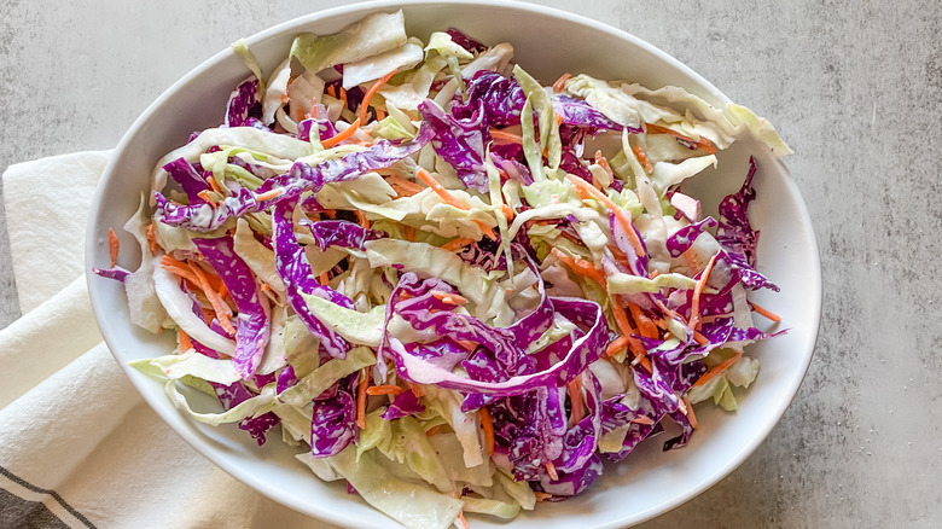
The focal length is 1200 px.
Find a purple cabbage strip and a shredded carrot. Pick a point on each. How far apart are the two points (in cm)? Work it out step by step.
Purple cabbage strip: pixel (289, 185), depth ≈ 38.5 cm
Shredded carrot: pixel (612, 208), depth ≈ 39.2 cm
Offset in the image plane ≈ 10.5 cm
Depth offset = 39.2 - 38.5 = 0.7 cm
Straight-line distance = sqrt(offset in the image plane^2 + depth offset^2) = sqrt(10.5^2 + 0.7^2) = 10.5 cm
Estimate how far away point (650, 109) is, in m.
0.41
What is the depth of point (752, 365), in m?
0.41
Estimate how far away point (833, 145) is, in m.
0.46
